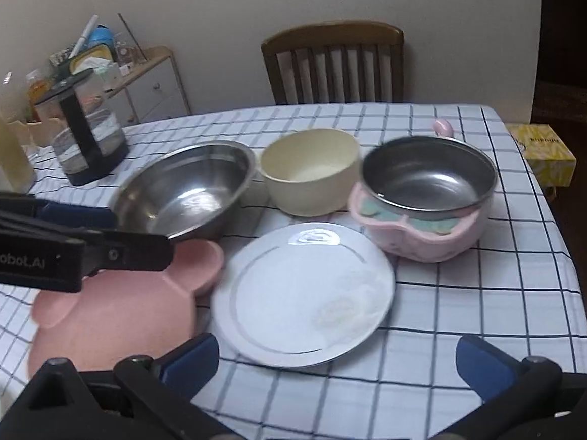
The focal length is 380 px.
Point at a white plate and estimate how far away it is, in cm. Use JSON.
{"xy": [306, 291], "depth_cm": 32.3}
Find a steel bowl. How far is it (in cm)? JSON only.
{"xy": [189, 194], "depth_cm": 45.0}
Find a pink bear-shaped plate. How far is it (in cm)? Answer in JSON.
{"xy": [121, 314], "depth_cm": 31.9}
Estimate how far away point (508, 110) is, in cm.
113.7
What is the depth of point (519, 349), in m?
0.256
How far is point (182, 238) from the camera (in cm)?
33.3
